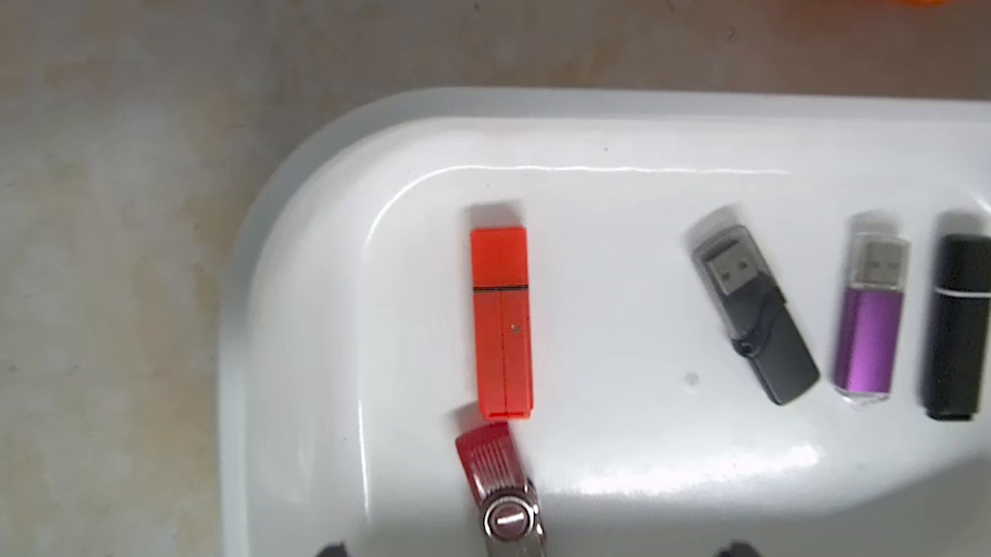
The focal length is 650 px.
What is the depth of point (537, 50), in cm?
20.1
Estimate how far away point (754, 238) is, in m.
0.210
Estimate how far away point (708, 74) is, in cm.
20.5
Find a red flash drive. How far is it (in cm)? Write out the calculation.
Pixel: (496, 245)
Opposite edges: (498, 227), (505, 418)
Span in pixels = sqrt((505 - 498)^2 + (418 - 227)^2) = 191 px
Real span ≈ 5.7 cm
Depth = focal length * real span / span in pixels = 650 * 5.7 / 191 = 19.4 cm
